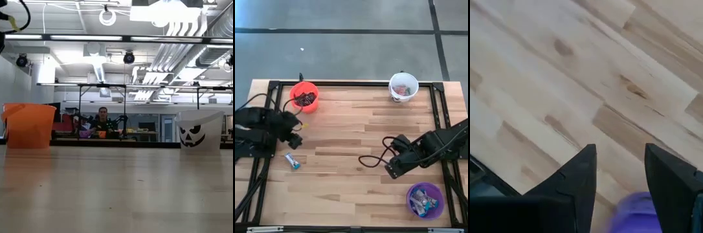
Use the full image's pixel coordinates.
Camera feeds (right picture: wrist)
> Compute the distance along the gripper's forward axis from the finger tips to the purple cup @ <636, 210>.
11 cm
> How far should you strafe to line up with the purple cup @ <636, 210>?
3 cm to the right
